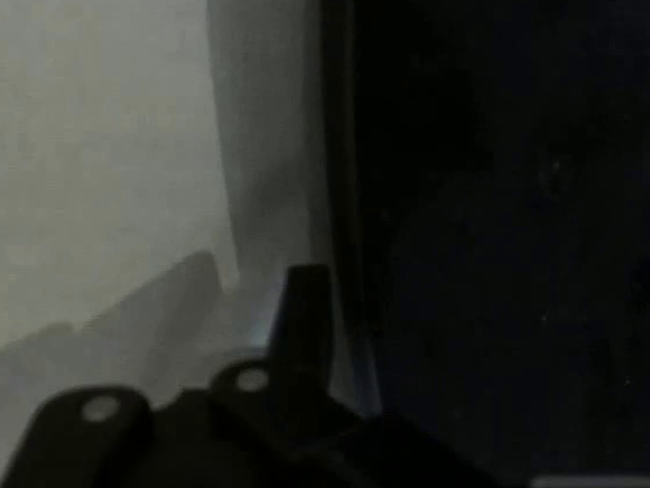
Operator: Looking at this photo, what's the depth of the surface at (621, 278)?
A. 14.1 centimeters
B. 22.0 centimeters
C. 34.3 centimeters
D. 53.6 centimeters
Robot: C
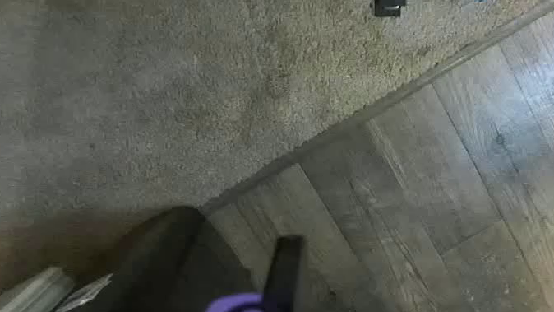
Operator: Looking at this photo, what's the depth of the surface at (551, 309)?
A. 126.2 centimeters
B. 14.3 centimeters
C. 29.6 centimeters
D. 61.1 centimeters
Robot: A
